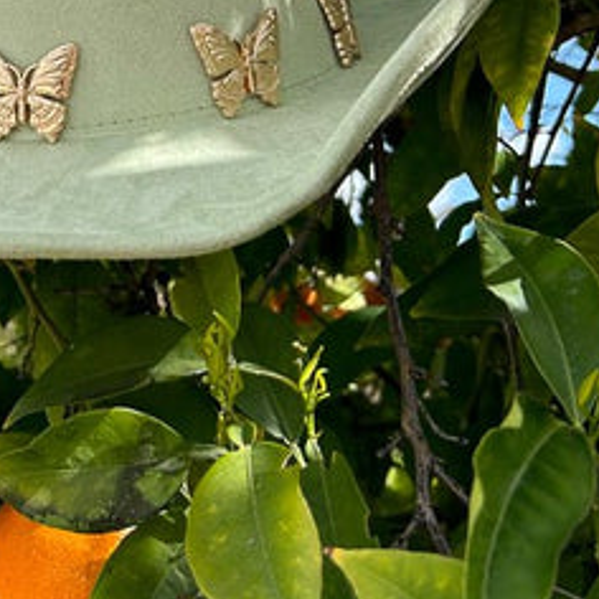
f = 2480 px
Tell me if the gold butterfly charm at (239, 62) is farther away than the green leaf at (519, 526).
Yes
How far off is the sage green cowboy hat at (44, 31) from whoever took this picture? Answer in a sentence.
The sage green cowboy hat at (44, 31) is at a depth of 102.8 cm.
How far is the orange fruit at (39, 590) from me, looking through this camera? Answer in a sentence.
By my estimate, the orange fruit at (39, 590) is 94.2 cm from the camera.
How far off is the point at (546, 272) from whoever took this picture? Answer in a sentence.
The scene depth at the point at (546, 272) is 87.6 cm.
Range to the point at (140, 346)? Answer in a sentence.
By my estimate, the point at (140, 346) is 98.4 cm from the camera.
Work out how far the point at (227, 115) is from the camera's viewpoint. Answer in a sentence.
In camera coordinates, the point at (227, 115) has a depth of 101.4 cm.
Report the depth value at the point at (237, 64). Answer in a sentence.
The estimated depth of the point at (237, 64) from the camera is 102.1 cm.
